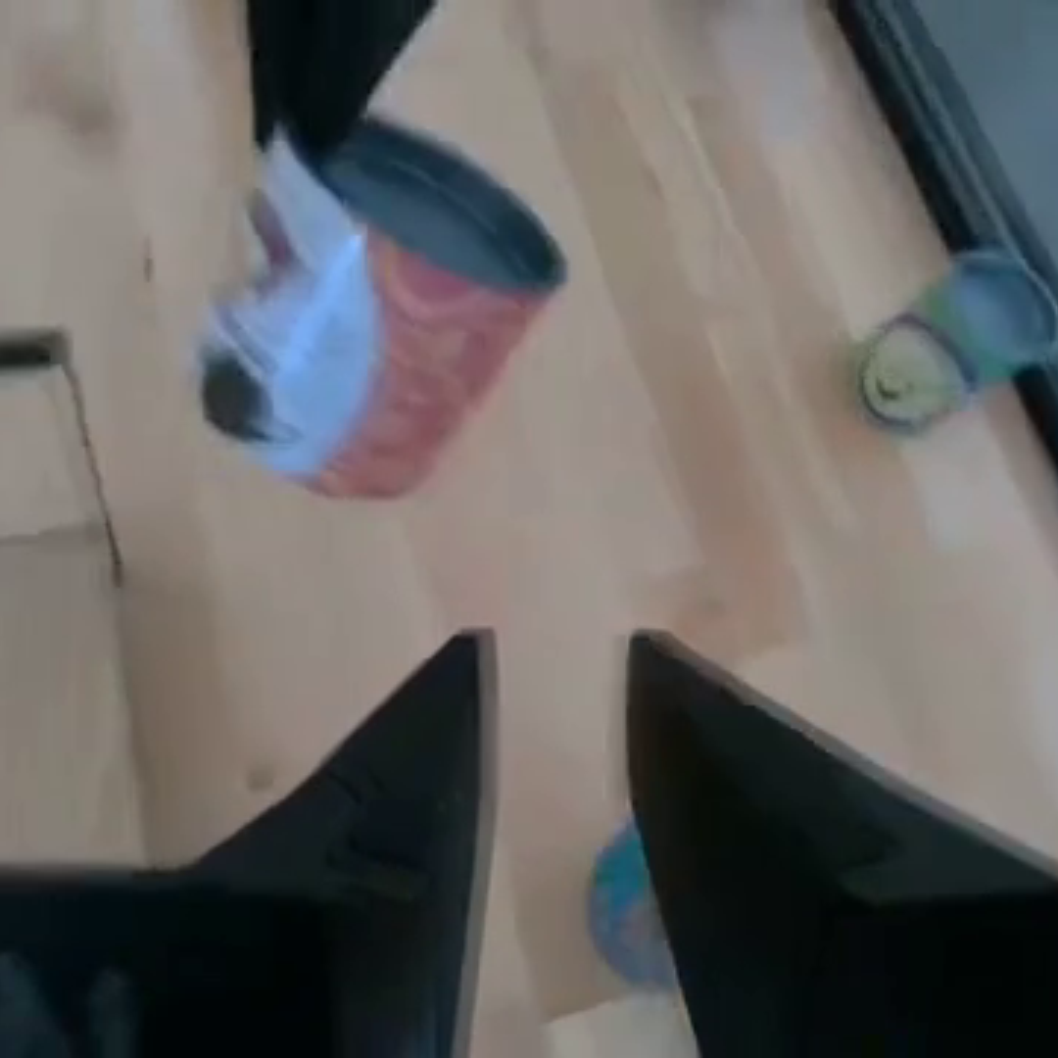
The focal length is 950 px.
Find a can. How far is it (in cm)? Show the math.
Pixel: (360, 342)
Edges: (251, 232), (482, 393)
Apparent size = √((482 − 251)² + (393 − 232)²) = 282 px
True size ≈ 5.4 cm
Depth = focal length × true size / apparent size = 950 × 5.4 / 282 = 18.2 cm
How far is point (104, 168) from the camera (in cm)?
47.2
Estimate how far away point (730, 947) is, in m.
0.074
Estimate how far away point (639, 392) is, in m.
0.502
